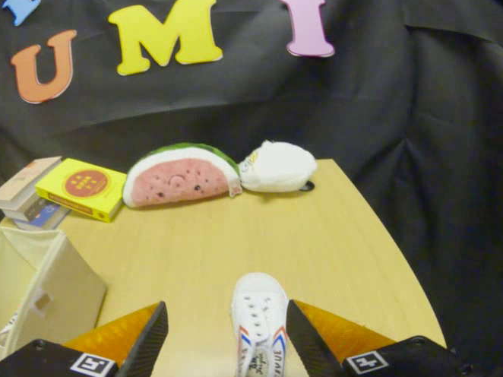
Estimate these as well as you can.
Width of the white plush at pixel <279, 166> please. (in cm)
about 19.2 centimeters
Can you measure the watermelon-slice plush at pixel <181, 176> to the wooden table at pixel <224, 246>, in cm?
about 21.9 centimeters
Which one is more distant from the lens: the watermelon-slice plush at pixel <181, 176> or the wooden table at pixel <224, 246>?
the watermelon-slice plush
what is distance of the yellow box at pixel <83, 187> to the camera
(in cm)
about 57.9 centimeters
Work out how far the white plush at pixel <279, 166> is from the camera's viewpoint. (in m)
about 0.551 meters
